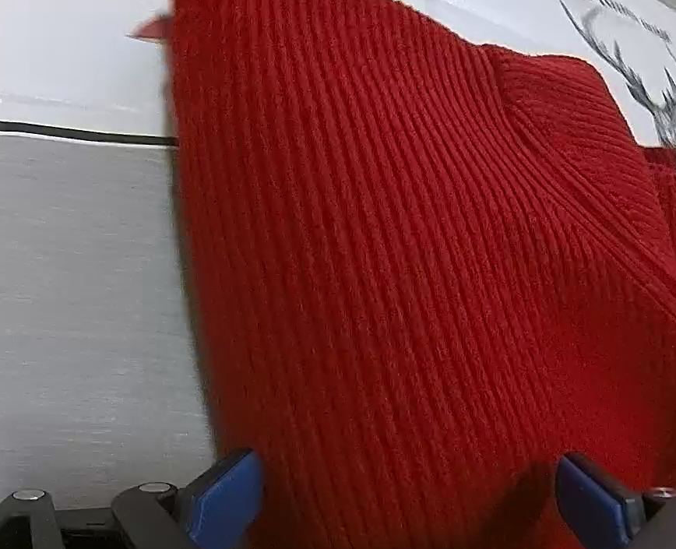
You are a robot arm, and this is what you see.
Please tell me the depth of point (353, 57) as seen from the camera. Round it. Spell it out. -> twenty-one centimetres
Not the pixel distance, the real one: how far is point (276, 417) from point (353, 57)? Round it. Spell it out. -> thirteen centimetres
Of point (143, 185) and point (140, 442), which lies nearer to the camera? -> point (140, 442)
